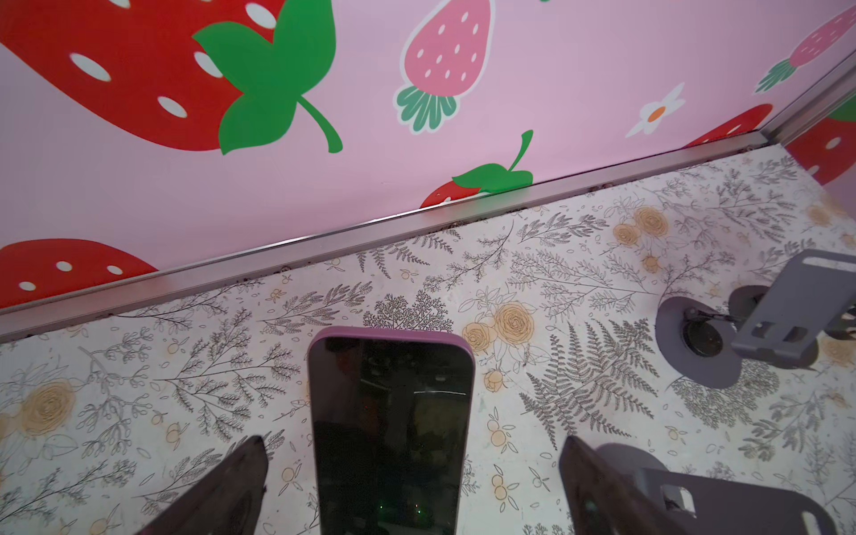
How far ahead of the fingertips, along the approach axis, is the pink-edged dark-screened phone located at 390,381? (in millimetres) Approx. 35 millimetres.
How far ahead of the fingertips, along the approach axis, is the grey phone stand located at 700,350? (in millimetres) Approx. 165 millimetres.
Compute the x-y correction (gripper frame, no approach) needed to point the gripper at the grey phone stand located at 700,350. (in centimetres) 28 centimetres to the right / 10 centimetres down.
